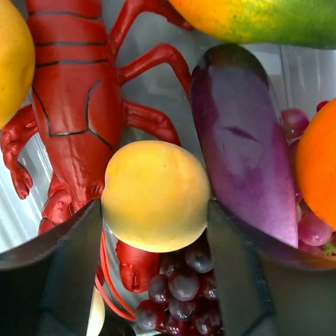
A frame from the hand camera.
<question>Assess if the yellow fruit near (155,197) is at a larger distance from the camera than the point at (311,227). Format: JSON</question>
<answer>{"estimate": false}</answer>
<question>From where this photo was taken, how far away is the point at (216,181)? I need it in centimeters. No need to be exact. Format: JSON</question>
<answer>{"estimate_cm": 14}</answer>
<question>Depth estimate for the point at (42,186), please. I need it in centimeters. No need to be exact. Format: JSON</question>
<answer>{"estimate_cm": 21}</answer>
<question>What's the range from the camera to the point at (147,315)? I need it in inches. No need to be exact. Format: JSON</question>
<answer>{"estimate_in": 8}</answer>
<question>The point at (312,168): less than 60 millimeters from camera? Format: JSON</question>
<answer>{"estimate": false}</answer>
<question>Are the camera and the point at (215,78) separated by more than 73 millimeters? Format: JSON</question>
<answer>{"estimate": true}</answer>
